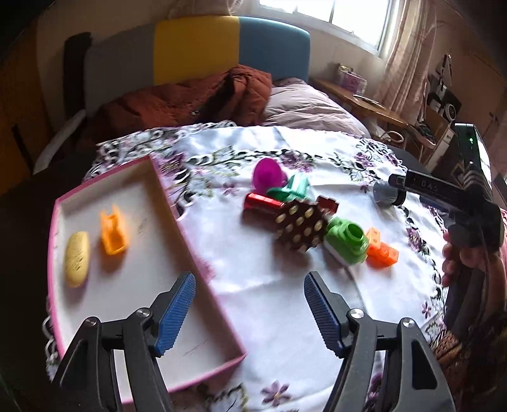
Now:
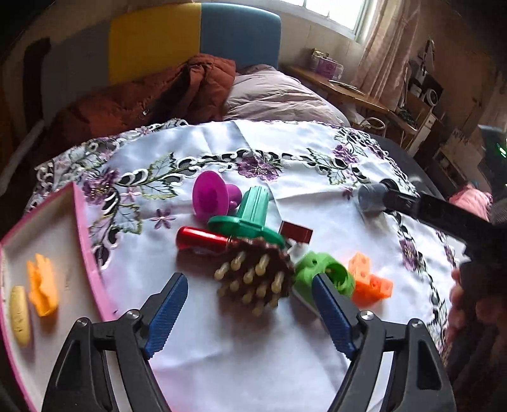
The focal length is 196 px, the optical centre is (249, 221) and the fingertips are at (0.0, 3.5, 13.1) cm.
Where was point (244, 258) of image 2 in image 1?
[297, 208]
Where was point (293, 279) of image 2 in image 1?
[326, 230]
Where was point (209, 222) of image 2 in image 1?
[268, 191]
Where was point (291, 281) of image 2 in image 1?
[325, 231]
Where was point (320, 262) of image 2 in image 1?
[344, 223]
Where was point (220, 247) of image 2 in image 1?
[276, 206]
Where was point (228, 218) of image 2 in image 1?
[282, 189]
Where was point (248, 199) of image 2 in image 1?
[294, 180]
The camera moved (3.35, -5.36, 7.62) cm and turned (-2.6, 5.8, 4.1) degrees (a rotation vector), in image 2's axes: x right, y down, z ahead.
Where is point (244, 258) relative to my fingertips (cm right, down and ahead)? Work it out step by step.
Same point in image 1: (297, 208)
Lens distortion: small
With the camera's turn undone = (297, 208) rotated by (2.6, -5.8, -4.1) degrees = (275, 197)
Disparity in y = 197 - 258 = -61 px
Pixels from centre = 197 - 221 = -24 px
Depth = (focal length × move down - pixels from centre × move ahead) / disparity = (196 × (-5.36) - (-24) × 7.62) / (-61) = (-1050.56 - (-182.88)) / (-61) = -867.68 / (-61) = 14.2 cm
Right of the camera = (x - centre x) × depth / focal length = (244 - 249) × 14.2 / 196 = -0.4 cm
Down from the camera = (y - centre y) × depth / focal length = (258 - 221) × 14.2 / 196 = 2.7 cm
Offset = (right, down, depth) - fingertips = (-0.4, 2.7, 14.2) - (0.0, 3.5, 13.1) = (-0.4, -0.8, 1.1) cm
Between the fingers? maybe
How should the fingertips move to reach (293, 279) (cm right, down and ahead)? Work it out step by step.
Same point in image 1: (326, 230)
Lens distortion: small
With the camera's turn undone = (326, 230) rotated by (2.6, -5.8, -4.1) degrees = (304, 216)
Disparity in y = 216 - 279 = -63 px
Pixels from centre = 216 - 221 = -5 px
Depth = (focal length × move down - pixels from centre × move ahead) / disparity = (196 × (-5.36) - (-5) × 7.62) / (-63) = (-1050.56 - (-38.1)) / (-63) = -1012.46 / (-63) = 16.1 cm
Right of the camera ≈ 3.8 cm
Down from the camera ≈ 5.0 cm
Offset = (right, down, depth) - fingertips = (3.8, 5.0, 16.1) - (0.0, 3.5, 13.1) = (3.8, 1.5, 3.0) cm
Between the fingers? no
